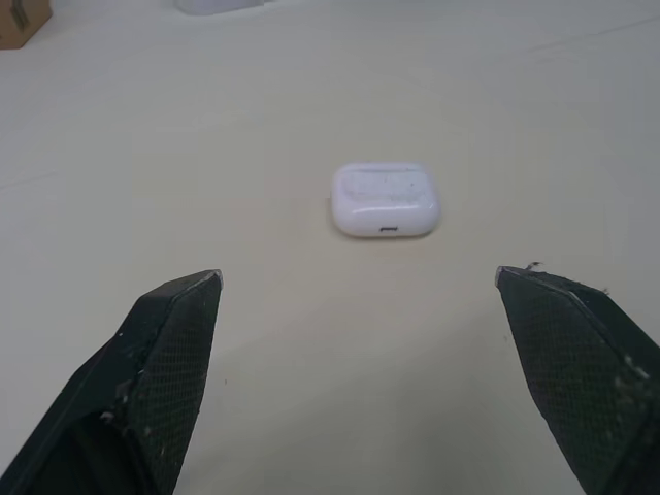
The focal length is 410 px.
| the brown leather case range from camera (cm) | not found |
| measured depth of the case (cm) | 19.6 |
